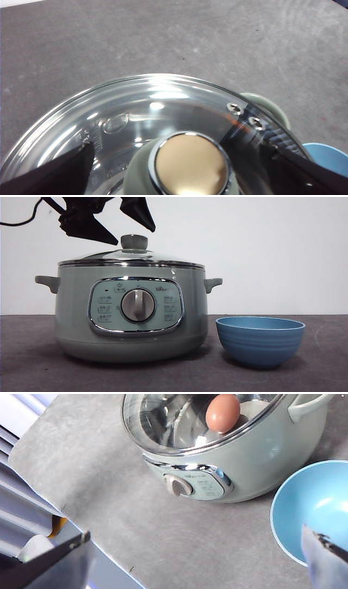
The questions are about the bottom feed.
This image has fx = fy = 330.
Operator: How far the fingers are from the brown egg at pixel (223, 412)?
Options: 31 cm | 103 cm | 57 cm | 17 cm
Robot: 31 cm
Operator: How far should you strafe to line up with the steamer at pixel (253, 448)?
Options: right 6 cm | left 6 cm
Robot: right 6 cm
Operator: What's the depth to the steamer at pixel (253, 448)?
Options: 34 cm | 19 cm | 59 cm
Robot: 34 cm
